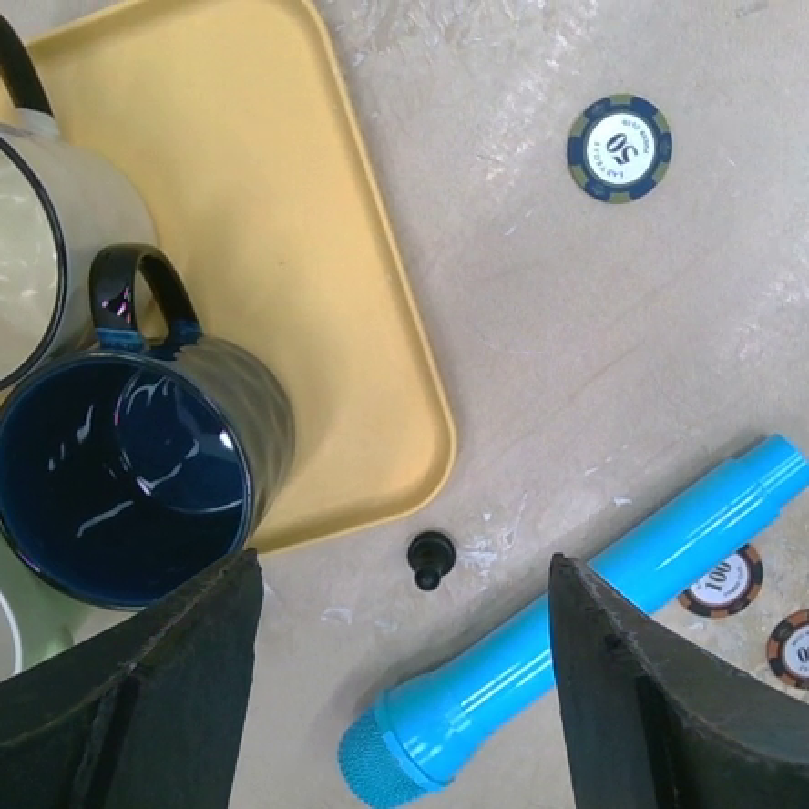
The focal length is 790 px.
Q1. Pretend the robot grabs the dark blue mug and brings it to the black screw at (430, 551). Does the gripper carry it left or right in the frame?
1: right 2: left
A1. 1

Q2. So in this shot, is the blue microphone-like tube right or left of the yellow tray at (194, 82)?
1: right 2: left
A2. 1

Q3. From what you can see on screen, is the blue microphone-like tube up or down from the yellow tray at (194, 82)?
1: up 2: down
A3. 2

